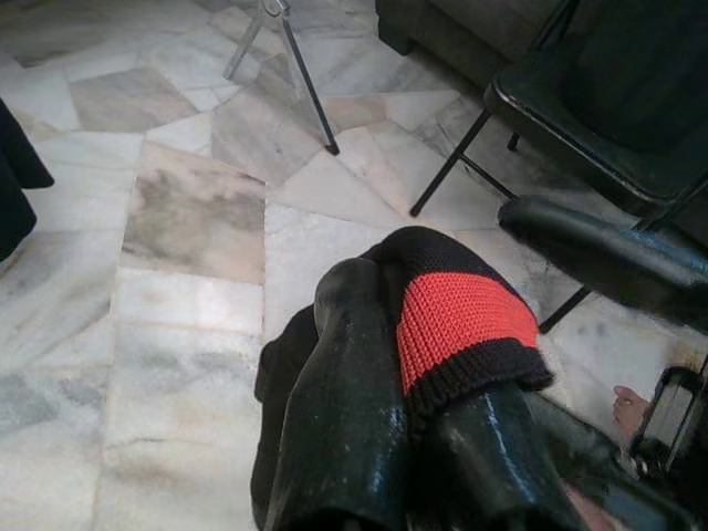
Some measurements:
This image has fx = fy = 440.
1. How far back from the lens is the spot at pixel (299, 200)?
Around 1074 mm
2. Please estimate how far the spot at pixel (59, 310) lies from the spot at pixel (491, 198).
Around 1025 mm
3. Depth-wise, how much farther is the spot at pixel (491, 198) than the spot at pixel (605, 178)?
Around 448 mm
